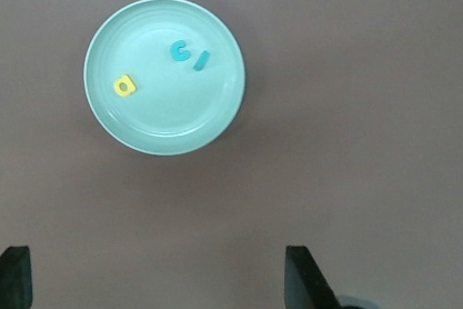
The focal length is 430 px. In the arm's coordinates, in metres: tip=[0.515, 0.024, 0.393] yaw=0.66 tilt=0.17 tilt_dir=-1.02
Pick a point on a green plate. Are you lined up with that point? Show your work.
Green plate: pixel (164, 66)
Where the gripper would land: (183, 62)
Offset right in the picture ≈ -0.024 m
Offset up in the picture ≈ -0.004 m
Picture right, in the arm's axes = (cos(yaw), sin(yaw)) = (cos(0.66), sin(0.66)) = (0.790, 0.613)
Picture up, in the arm's axes = (-sin(yaw), cos(yaw)) = (-0.613, 0.790)
Move = offset right × picture right + offset up × picture up = -0.024 × (0.790, 0.613) + (-0.004) × (-0.613, 0.790) = (-0.017, -0.018) m
Target = tip + move = (0.515, 0.024) + (-0.017, -0.018) = (0.498, 0.006) m
Length of the move = √((-0.017)² + (-0.018)²) = 0.025 m
Lined up (within 0.02 m)? 0.025 ≥ 0.02, so no
